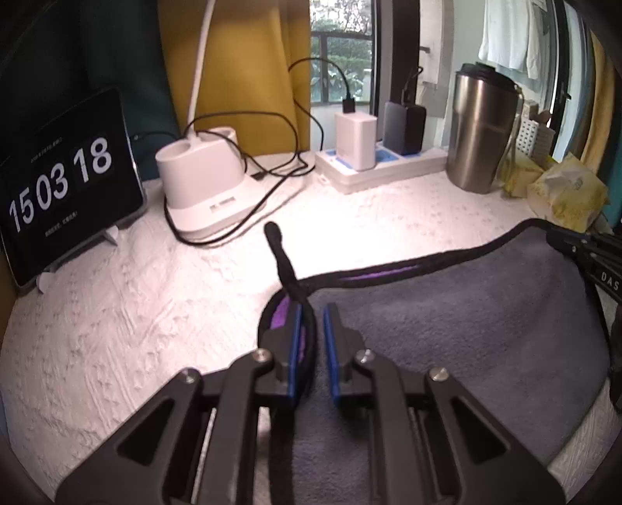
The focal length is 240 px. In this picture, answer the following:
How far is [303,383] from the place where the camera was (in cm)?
9.8

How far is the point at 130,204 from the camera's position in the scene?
8.32 inches

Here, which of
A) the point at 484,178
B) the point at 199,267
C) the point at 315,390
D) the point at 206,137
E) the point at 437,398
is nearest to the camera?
the point at 437,398

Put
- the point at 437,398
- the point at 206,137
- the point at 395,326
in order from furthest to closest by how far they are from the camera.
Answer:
the point at 206,137 > the point at 395,326 > the point at 437,398

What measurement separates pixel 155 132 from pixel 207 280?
0.703 ft

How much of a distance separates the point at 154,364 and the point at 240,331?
2.61 inches

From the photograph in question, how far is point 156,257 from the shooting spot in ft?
0.61

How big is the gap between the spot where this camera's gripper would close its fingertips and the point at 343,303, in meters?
0.02

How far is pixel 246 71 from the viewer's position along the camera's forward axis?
18.7 centimetres

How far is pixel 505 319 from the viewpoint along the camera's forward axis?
0.11 m

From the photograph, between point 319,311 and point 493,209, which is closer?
point 319,311

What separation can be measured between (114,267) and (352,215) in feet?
0.80

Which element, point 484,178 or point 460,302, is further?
point 484,178

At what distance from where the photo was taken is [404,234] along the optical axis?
0.660 ft

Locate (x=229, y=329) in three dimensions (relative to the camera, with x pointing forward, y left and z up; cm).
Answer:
(14.1, 5.1, -5.0)

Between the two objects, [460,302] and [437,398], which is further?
[460,302]

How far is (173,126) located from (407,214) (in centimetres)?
29.8

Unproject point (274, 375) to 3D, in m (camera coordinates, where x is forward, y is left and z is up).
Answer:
(0.073, 0.012, -0.042)

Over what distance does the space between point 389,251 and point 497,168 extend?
20.7 cm

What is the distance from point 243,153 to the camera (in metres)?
0.25

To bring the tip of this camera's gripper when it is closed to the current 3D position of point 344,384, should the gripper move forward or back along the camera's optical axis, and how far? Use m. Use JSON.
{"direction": "back", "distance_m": 0.063}

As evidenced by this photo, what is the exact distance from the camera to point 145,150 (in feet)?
0.78

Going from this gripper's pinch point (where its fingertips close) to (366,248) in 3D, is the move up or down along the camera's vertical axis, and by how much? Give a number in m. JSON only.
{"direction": "up", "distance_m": 0.038}

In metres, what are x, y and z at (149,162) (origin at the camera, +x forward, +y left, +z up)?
(0.251, 0.214, 0.120)

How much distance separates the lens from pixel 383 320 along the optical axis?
128 millimetres

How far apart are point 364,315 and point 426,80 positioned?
2337 mm

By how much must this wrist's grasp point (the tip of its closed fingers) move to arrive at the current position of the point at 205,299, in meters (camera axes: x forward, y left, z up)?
(0.027, 0.074, 0.000)
